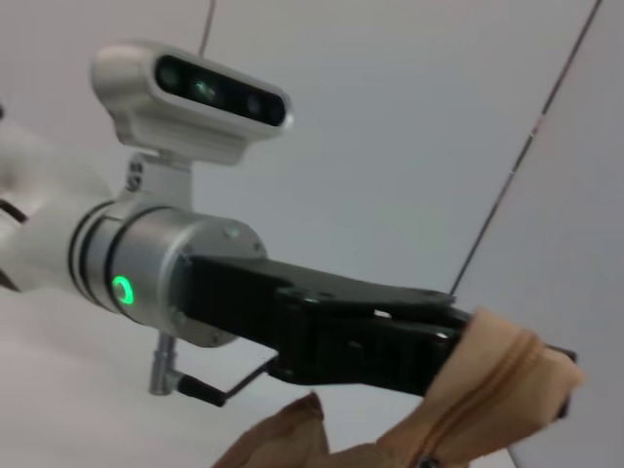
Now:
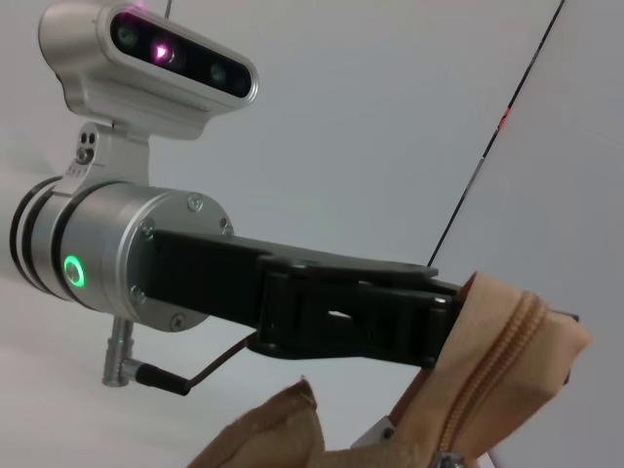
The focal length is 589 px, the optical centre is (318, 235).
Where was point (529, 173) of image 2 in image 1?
[568, 182]
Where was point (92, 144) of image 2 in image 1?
[140, 173]
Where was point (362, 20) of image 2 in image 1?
[398, 34]
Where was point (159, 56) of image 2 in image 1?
[199, 93]
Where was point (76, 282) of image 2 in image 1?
[123, 299]
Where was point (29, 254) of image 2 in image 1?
[84, 271]
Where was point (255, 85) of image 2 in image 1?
[290, 114]
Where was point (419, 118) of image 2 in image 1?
[456, 128]
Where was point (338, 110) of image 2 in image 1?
[375, 122]
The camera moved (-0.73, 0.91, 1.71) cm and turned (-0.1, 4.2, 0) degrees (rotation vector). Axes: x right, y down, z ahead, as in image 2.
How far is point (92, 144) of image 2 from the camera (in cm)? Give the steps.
Match in image 1: (140, 173)
Lens distortion: small
Without the rotation = (140, 173) rotated by (0.1, -4.2, 0) degrees = (92, 170)
Shift in y = 170 − 144 = 26 px
Pixels from centre = 170 − 235 = -65 px
Depth = (focal length × move down − pixels from centre × move ahead) / shift = (589 × 0.91 − (-65) × 1.71) / 26 = (535.99 − (-111.15)) / 26 = 647.14 / 26 = 24.9 cm
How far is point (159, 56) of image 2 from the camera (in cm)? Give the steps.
Match in image 1: (199, 93)
Lens distortion: small
Without the rotation = (199, 93) rotated by (0.1, -4.2, 0) degrees = (153, 89)
Shift in y = 89 − 56 = 33 px
Pixels from centre = 89 − 235 = -146 px
Depth = (focal length × move down − pixels from centre × move ahead) / shift = (589 × 0.91 − (-146) × 1.71) / 33 = (535.99 − (-249.66)) / 33 = 785.65 / 33 = 23.8 cm
